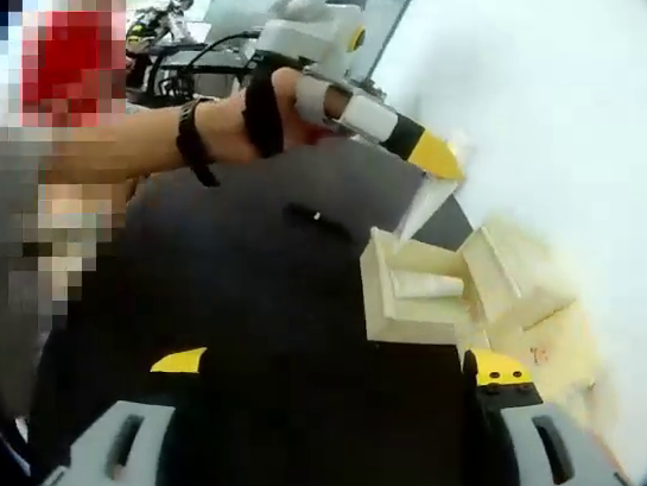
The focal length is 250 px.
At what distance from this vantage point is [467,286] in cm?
31.5

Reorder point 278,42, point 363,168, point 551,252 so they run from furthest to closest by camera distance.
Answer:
1. point 363,168
2. point 551,252
3. point 278,42

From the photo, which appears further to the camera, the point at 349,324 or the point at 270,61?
the point at 349,324

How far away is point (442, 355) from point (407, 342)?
0.055 metres

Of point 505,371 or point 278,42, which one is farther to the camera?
point 278,42

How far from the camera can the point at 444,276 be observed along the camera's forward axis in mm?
348

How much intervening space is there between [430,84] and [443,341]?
3.687ft

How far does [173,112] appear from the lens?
6.40 inches

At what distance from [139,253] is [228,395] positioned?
0.181m

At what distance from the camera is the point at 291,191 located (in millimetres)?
402

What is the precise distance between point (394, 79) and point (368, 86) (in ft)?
1.329

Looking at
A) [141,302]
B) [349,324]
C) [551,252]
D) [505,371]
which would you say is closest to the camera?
[505,371]

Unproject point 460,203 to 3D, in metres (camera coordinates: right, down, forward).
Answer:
(0.388, -0.111, 0.637)

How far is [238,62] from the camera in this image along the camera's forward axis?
1.863 ft

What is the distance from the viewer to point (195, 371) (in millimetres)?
81

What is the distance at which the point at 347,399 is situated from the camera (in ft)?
0.672

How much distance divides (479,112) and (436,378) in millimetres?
741

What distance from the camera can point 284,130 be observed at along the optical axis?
0.174 m

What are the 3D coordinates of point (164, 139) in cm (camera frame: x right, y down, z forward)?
(-13.3, -8.3, 16.4)

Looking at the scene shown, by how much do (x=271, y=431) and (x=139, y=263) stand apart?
215mm

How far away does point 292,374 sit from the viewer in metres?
0.208

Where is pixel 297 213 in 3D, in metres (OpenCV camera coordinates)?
(-0.039, -0.044, 0.369)

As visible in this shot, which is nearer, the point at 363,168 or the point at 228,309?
the point at 228,309
